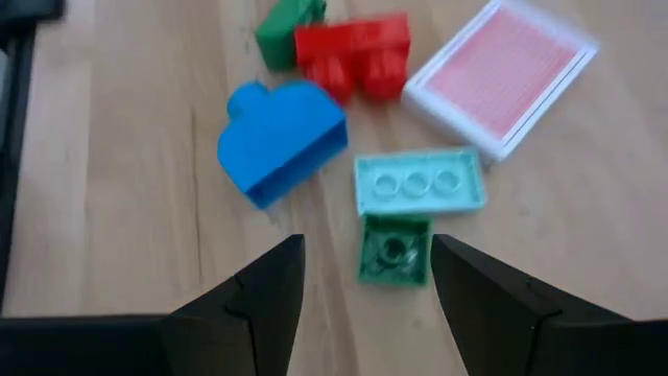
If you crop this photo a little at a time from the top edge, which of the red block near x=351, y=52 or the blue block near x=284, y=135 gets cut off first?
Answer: the red block
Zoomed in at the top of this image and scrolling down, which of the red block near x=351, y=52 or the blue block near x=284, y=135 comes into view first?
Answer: the red block
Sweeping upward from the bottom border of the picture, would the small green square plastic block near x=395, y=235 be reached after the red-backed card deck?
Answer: no
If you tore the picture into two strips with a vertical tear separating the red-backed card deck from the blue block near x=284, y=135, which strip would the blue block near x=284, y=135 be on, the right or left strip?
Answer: left
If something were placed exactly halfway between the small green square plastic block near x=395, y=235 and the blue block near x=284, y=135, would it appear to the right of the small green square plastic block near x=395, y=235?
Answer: no
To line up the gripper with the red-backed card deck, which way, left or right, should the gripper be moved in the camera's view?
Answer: right
